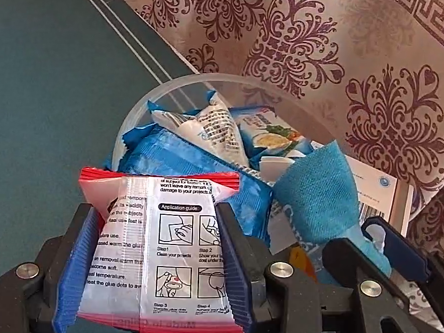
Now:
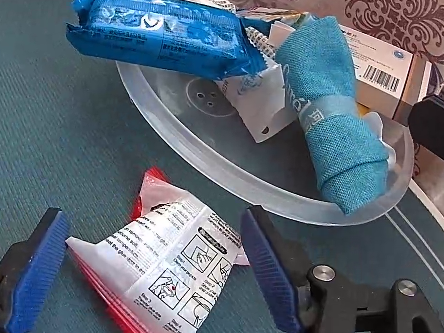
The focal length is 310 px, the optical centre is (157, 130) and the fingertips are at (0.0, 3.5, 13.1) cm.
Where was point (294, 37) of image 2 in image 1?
[294, 173]
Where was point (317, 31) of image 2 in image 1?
[319, 166]
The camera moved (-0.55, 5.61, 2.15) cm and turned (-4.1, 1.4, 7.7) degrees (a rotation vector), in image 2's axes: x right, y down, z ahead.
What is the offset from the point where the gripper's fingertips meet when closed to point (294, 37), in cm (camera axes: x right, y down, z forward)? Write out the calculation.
Same point in image 1: (294, 173)
Lens distortion: too large to triangulate
Depth: about 15.8 cm
Right of the camera: about 7.8 cm
Down from the camera: about -5.3 cm
From the fingertips = (right, down, depth) - fingertips = (7.8, -5.3, 15.8) - (0.0, 3.5, 13.1) = (7.8, -8.8, 2.7) cm
Would closing now pinch that exact spot? no
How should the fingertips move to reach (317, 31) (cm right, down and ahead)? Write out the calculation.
Same point in image 1: (319, 166)
Lens distortion: too large to triangulate
Depth: about 15.0 cm
Right of the camera: about 8.9 cm
Down from the camera: about -5.5 cm
From the fingertips = (right, down, depth) - fingertips = (8.9, -5.5, 15.0) - (0.0, 3.5, 13.1) = (8.9, -9.0, 1.9) cm
Would closing now pinch that exact spot? no
